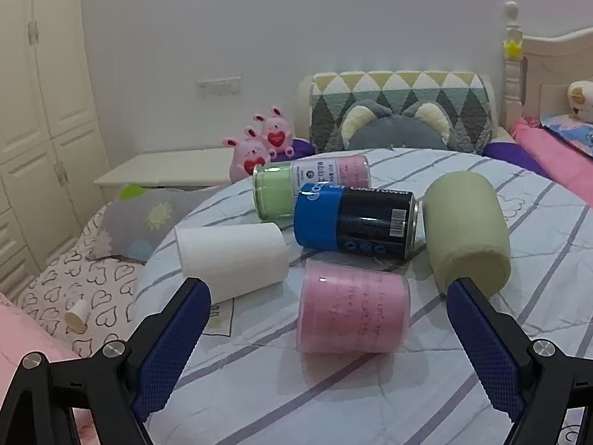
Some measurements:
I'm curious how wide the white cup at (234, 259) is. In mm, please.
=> 58 mm
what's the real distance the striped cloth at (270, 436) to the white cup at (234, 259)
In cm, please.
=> 13.5 cm
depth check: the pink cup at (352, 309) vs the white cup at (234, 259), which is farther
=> the white cup
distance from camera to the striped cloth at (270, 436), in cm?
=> 15.0 cm
